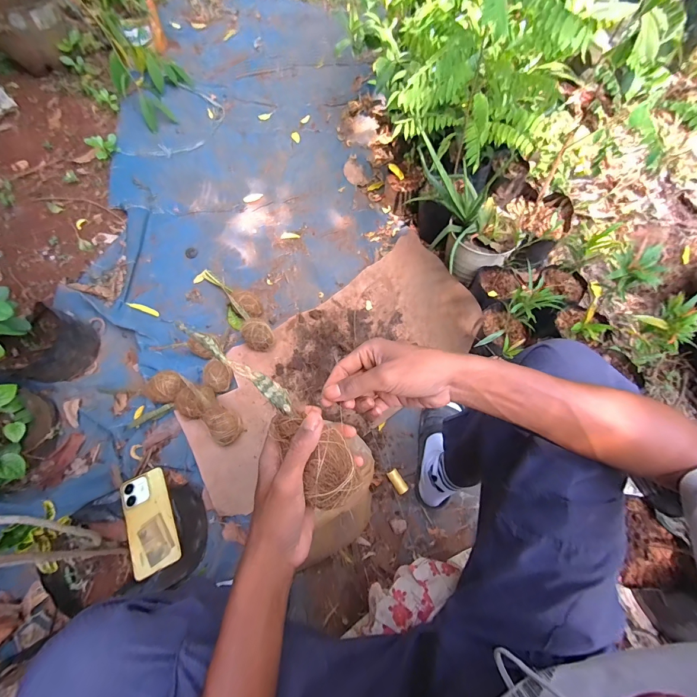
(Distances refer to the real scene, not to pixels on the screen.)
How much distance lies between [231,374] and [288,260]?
0.418 meters

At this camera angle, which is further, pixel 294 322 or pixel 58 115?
pixel 58 115

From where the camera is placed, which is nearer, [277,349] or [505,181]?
[277,349]

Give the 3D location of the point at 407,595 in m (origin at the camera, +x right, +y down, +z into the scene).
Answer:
(0.092, 0.386, 0.552)

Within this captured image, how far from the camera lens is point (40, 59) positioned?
120.4 centimetres

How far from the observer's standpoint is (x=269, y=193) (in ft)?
3.871

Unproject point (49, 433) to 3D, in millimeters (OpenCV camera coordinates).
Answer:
(-655, 186, 773)

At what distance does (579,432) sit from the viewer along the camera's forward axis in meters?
0.324

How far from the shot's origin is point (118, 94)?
115.7 cm

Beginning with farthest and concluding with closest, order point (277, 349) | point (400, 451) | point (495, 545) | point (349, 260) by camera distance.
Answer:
point (349, 260), point (277, 349), point (400, 451), point (495, 545)

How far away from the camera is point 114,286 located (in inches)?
37.59

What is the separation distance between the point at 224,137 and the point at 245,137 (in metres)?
0.068

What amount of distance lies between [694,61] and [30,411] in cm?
249.4

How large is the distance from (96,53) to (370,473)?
1779 mm

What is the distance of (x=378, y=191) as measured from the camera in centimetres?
119.7

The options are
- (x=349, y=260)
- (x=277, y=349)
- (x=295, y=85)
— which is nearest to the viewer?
(x=277, y=349)

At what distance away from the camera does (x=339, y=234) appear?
3.718 ft

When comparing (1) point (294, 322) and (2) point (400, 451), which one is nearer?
(2) point (400, 451)

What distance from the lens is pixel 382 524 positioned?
76.1cm

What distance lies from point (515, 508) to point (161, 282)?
101.0 cm

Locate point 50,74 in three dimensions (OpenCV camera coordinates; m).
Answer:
(-1.041, -0.956, 1.234)

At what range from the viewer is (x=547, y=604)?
392 millimetres

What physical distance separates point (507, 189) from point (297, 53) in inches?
43.44
